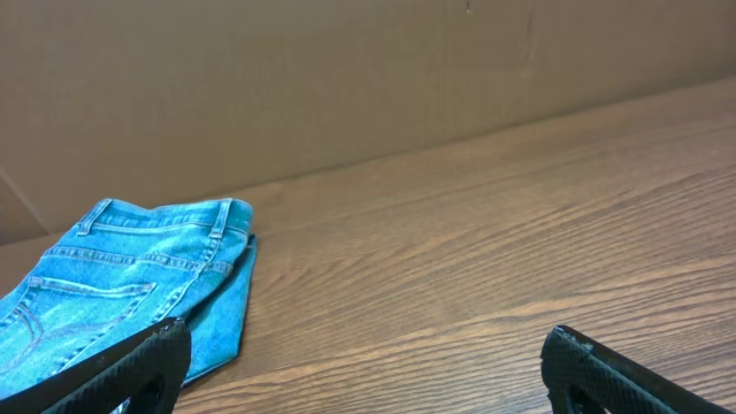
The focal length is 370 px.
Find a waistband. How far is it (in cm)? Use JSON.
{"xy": [225, 213], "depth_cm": 40.7}
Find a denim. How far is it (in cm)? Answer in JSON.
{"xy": [144, 265], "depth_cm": 37.4}
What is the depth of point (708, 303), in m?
0.28
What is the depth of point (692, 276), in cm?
30.2
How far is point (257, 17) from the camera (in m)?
0.49
